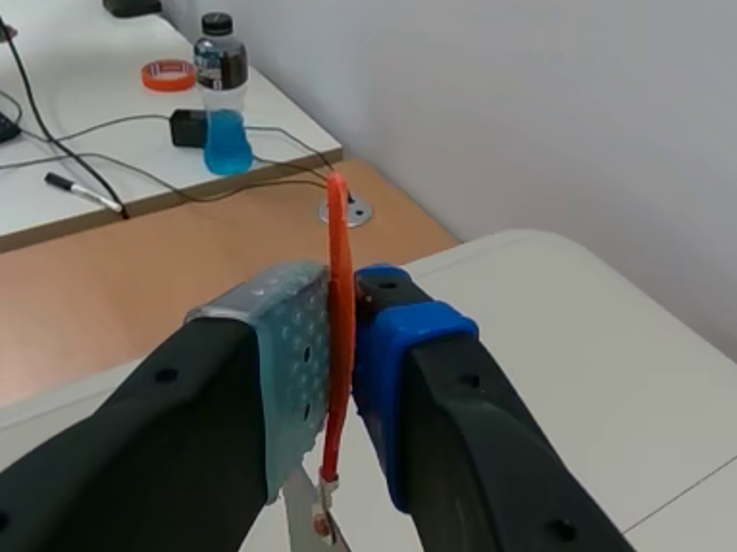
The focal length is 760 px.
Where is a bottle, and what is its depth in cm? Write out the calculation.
Position in the image: (220, 50)
Opposite edges: (218, 13), (228, 175)
Size in the image = sqrt((228 - 218)^2 + (175 - 13)^2) = 162 px
Real size: about 22.5 cm
Distance = focal length * real size / size in the image = 760 * 22.5 / 162 = 105.6 cm
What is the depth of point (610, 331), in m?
0.586
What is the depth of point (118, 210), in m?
0.996
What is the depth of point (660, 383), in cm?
54.9
